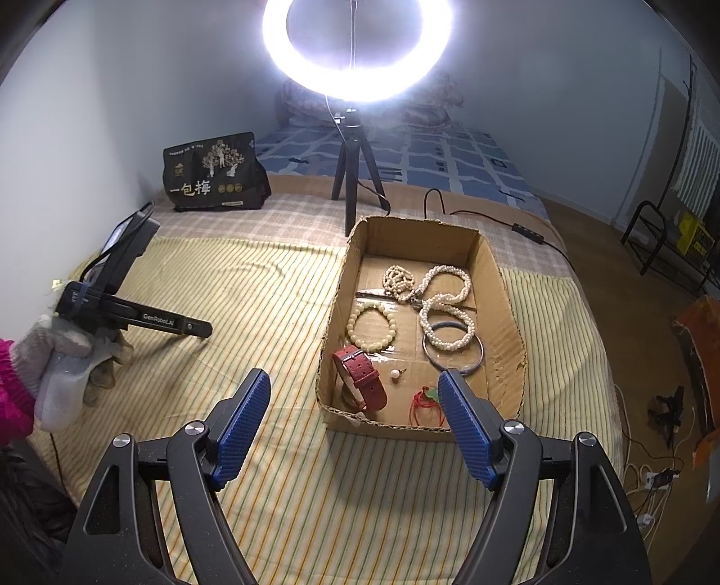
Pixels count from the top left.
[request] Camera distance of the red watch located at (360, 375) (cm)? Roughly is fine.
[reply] Approximately 20 centimetres
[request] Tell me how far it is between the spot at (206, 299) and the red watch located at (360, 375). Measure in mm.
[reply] Approximately 252 millimetres
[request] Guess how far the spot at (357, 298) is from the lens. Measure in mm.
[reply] Approximately 334 millimetres
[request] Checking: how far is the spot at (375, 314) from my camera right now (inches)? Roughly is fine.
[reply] Approximately 13 inches
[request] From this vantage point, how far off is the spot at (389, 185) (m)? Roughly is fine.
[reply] Approximately 0.57 metres
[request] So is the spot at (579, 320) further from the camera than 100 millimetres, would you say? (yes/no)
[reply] Yes
